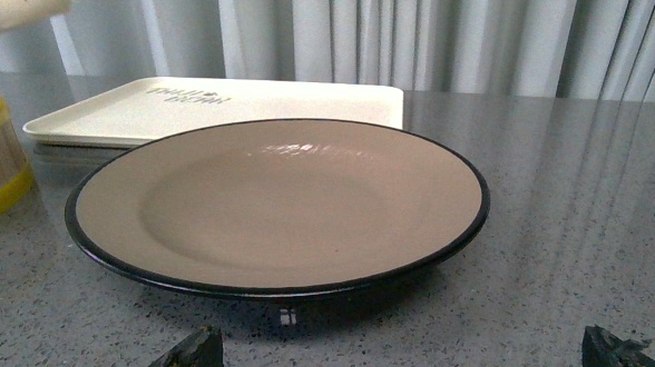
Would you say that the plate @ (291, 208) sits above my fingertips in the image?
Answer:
Yes.
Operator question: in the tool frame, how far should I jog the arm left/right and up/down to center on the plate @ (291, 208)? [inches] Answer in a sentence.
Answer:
The alignment correction needed for the plate @ (291, 208) in gripper coordinates is 2.0 inches left and 2.1 inches down.
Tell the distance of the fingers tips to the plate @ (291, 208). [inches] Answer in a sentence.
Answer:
Distance from the claw tips to the plate @ (291, 208) is estimated at 7.5 inches.
